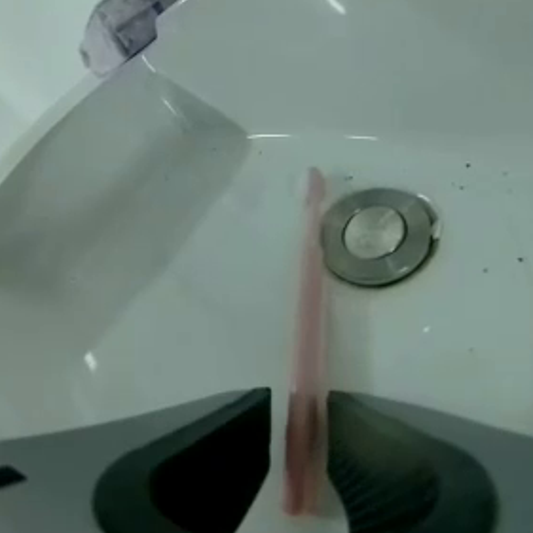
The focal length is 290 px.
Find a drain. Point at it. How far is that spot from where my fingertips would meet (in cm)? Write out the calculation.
Where the fingertips would meet: at (287, 392), depth ≈ 10.7 cm
Drain: at (374, 238), depth ≈ 14.7 cm
Forward = object depth − fingertip depth = 14.7 − 10.7 = 4.0 cm
Right of the fingertips ≈ 4.3 cm
Down from the fingertips ≈ -6.4 cm
Distance = √(forward² + right² + down²) = √(4.0² + 4.3² + (-6.4)²) = 8.7 cm
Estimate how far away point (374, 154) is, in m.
0.174
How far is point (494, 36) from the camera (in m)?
0.099
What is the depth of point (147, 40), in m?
0.243
